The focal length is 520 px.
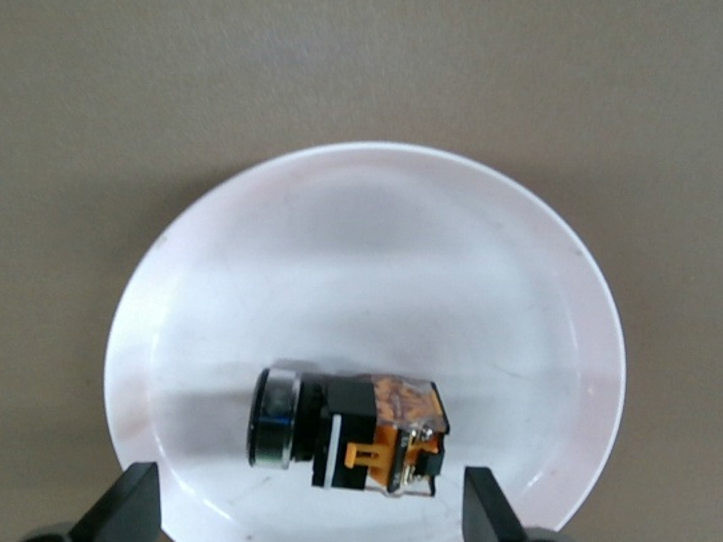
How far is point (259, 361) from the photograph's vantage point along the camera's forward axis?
0.196m

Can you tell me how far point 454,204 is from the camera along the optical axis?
18.0cm

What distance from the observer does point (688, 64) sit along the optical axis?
0.179m

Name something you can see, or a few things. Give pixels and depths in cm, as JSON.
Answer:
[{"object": "switch", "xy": [350, 430], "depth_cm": 16.6}, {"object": "plate", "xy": [455, 277], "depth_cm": 19.1}]

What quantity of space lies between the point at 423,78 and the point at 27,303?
0.164 m

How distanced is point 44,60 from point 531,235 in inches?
6.78

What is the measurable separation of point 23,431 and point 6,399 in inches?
0.59

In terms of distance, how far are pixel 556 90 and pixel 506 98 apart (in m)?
0.018

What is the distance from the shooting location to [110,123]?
17.4 cm

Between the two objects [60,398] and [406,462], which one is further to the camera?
[60,398]

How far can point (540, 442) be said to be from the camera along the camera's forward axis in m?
0.206

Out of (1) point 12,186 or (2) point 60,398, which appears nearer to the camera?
(1) point 12,186

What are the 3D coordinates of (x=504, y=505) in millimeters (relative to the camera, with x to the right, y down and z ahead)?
(35, 57, 124)

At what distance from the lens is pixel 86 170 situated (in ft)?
0.581

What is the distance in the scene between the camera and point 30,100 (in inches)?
6.71

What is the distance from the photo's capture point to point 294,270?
18.8 centimetres

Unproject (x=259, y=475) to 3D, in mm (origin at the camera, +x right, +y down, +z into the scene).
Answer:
(-42, 84, 208)
